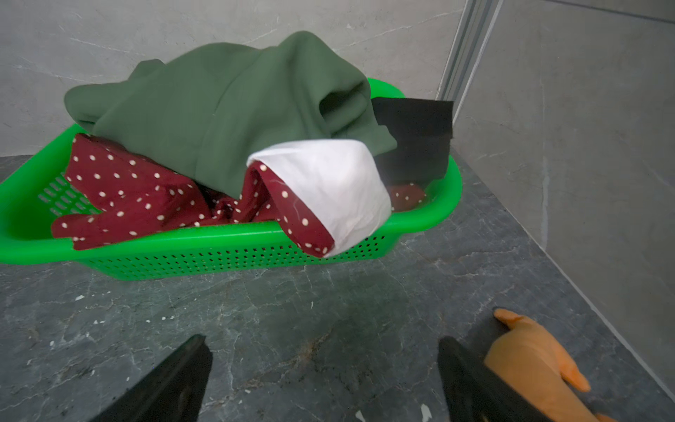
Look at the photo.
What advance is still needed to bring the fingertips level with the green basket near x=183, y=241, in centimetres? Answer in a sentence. Only counting the approach direction, the green basket near x=183, y=241 is forward of the fingertip plane by 6.7 centimetres.
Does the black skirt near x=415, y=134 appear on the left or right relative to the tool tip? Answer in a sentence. To bring the tool in line with the black skirt near x=415, y=134, nudge it right.
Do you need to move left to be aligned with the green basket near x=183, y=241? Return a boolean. true
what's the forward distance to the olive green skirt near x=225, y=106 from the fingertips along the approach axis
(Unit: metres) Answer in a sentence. The approach-axis offset between the TCP and the olive green skirt near x=225, y=106 is 0.107 metres.
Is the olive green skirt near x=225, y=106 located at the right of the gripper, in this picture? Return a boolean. false
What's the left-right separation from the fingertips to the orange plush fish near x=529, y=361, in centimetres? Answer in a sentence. The lateral move that lines the hand up with the orange plush fish near x=529, y=361 is 13.5 centimetres to the right.
